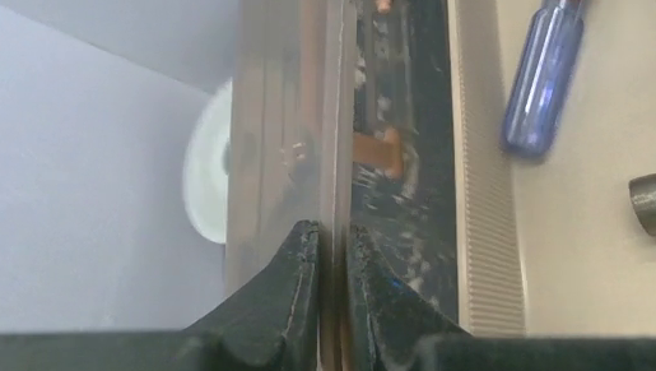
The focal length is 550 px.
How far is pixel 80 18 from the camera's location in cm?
64.9

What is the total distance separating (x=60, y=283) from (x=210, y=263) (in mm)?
193

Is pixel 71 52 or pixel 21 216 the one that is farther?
pixel 71 52

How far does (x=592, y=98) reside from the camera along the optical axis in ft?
1.060

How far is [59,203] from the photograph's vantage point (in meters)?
0.597

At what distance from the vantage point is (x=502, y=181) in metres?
0.333

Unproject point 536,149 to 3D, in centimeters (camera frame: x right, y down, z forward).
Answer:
(12.6, -2.2, 32.7)

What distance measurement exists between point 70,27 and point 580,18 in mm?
577

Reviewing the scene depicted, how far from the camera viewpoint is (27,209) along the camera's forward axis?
0.571 meters

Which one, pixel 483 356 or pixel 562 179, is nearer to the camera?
pixel 483 356

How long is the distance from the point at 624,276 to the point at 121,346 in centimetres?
31.8

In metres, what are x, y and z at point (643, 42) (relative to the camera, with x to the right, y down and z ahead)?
(0.182, -0.082, 0.307)

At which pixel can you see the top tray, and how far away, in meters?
(641, 291), 0.288 meters

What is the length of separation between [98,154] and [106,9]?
169 millimetres

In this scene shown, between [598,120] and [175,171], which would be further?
[175,171]

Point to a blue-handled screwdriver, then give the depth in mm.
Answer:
(543, 80), 323 mm

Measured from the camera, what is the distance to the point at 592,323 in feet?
0.993

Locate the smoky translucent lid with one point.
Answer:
(302,49)

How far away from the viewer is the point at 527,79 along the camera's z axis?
1.076 feet

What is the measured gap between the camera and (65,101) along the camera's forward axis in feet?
2.106
